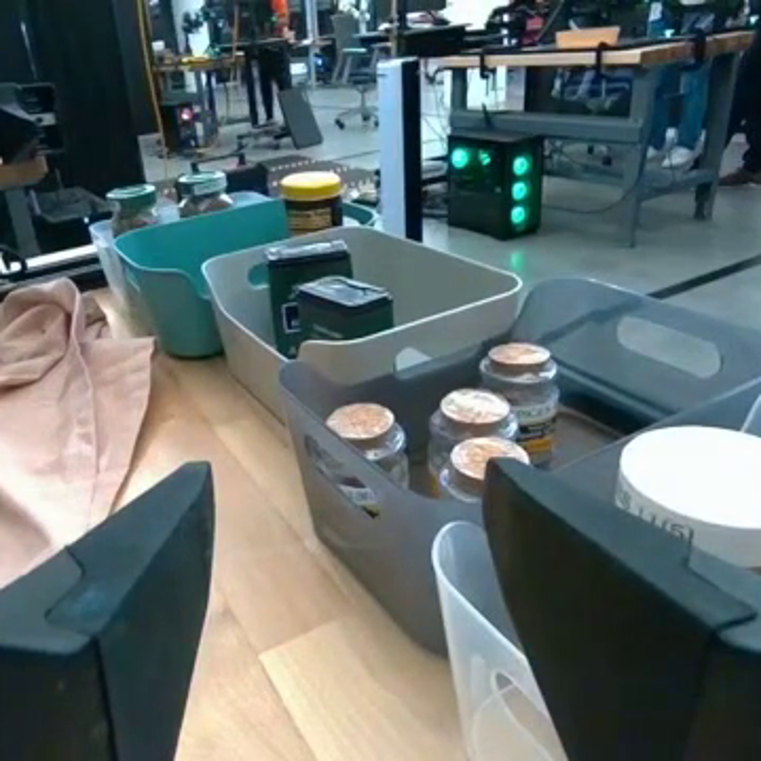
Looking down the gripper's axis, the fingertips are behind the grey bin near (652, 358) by 0.236 metres.
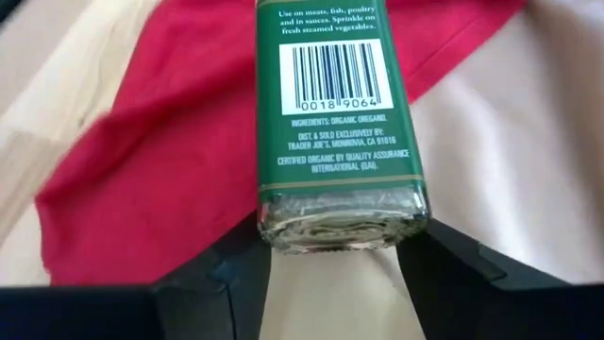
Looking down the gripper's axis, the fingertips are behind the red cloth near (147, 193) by 0.039 metres.
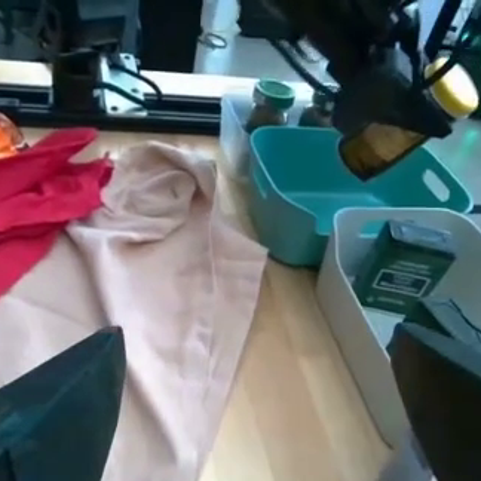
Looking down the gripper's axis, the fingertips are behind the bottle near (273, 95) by 0.443 metres.
